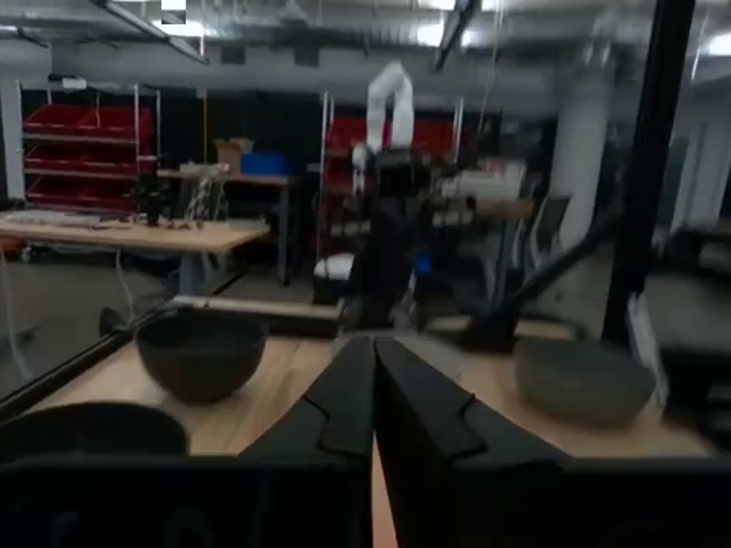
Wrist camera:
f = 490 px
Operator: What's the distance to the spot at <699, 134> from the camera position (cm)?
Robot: 463
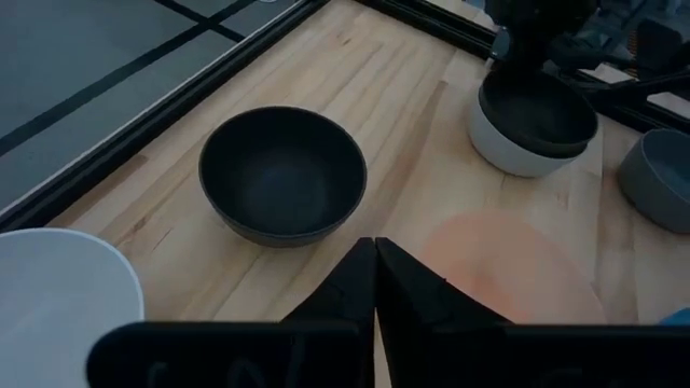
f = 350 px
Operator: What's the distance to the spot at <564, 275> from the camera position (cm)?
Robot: 34
